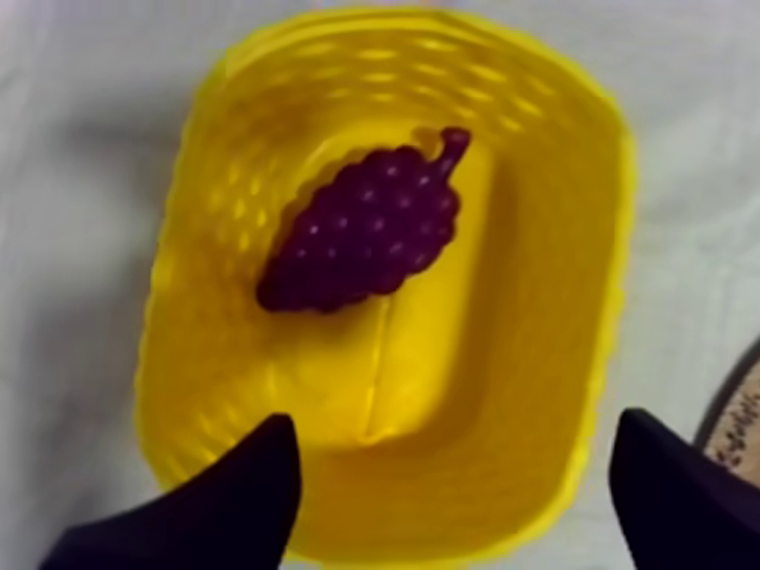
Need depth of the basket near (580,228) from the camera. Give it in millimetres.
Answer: 263 millimetres from the camera.
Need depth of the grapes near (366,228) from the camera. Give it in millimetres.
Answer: 277 millimetres from the camera.
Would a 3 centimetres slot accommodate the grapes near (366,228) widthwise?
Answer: Nope.
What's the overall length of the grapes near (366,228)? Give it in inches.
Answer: Approximately 5.0 inches.
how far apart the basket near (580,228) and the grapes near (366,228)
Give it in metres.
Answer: Close to 0.100 metres.
